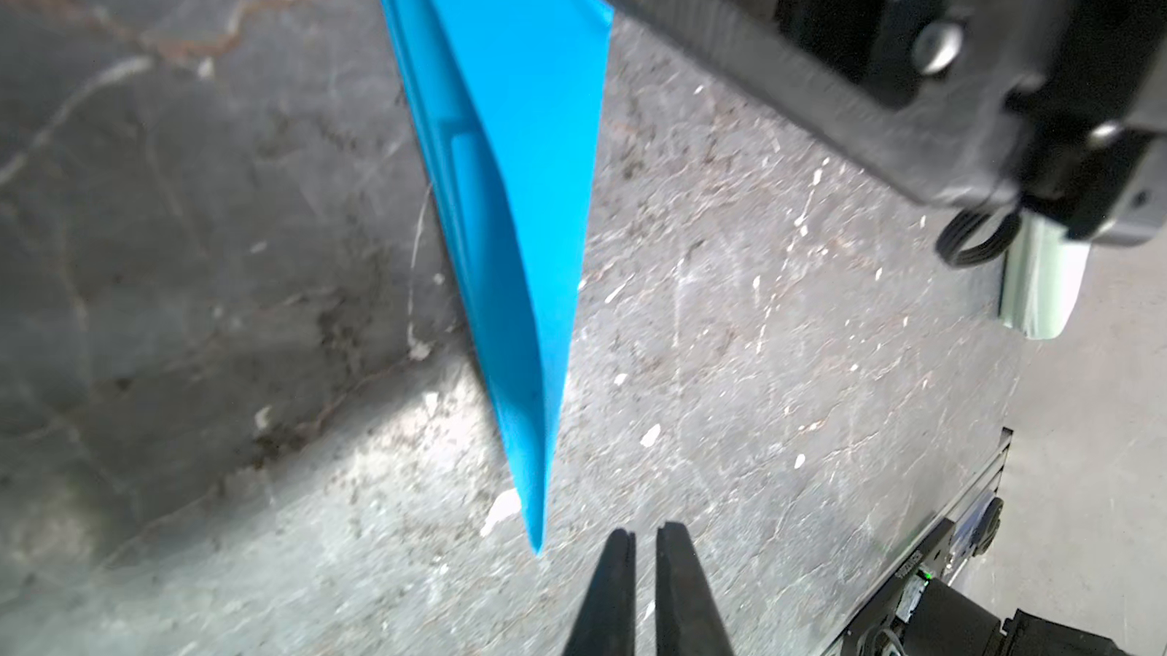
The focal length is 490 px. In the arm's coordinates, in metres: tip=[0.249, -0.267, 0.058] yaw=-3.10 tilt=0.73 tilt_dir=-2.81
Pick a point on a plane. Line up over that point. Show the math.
Plane: pixel (509, 168)
Spot straight below the gripper: (527, 452)
Offset right in the picture ≈ 0.000 m
Offset up in the picture ≈ 0.068 m
Picture right, in the arm's axes = (cos(yaw), sin(yaw)) = (cos(-3.10), sin(-3.10)) = (-0.999, -0.042)
Picture up, in the arm's axes = (-sin(yaw), cos(yaw)) = (0.042, -0.999)
Move = offset right · picture right + offset up · picture up = 0.000 · (-0.999, -0.042) + 0.068 · (0.042, -0.999) = (0.003, -0.068) m
Target = tip + move = (0.249, -0.267) + (0.003, -0.068) = (0.252, -0.335) m
Length of the move = √(0.003² + (-0.068)²) = 0.068 m
Lined up already (within 0.02 m)? 0.068 ≥ 0.02, so no
